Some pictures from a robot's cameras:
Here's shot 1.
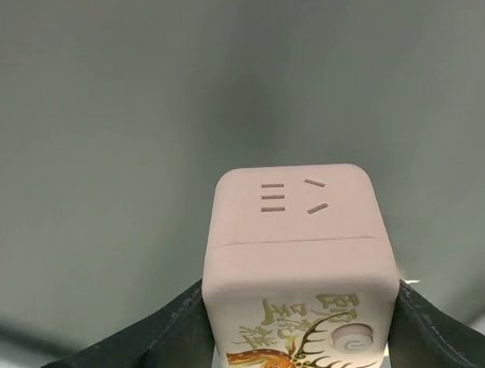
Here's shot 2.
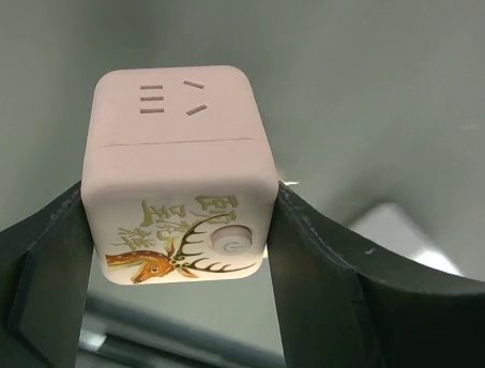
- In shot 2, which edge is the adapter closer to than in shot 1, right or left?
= left
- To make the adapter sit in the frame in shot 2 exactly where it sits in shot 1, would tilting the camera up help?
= yes
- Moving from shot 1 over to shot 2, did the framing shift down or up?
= down
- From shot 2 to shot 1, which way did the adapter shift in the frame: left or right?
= right
